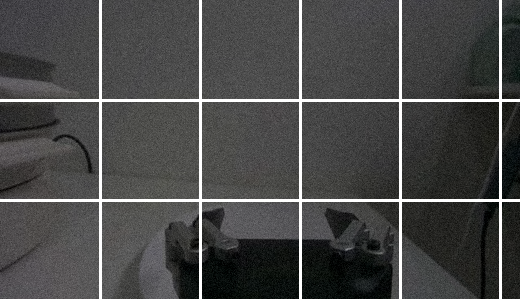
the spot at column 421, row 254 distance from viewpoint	39.8 cm
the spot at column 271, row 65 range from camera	58.2 cm
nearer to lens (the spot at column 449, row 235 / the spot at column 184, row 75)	the spot at column 184, row 75
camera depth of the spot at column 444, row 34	58.4 cm
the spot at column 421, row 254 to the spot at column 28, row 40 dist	84.2 cm
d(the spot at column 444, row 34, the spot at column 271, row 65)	39.2 cm
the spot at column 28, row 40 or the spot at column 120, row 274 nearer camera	the spot at column 120, row 274
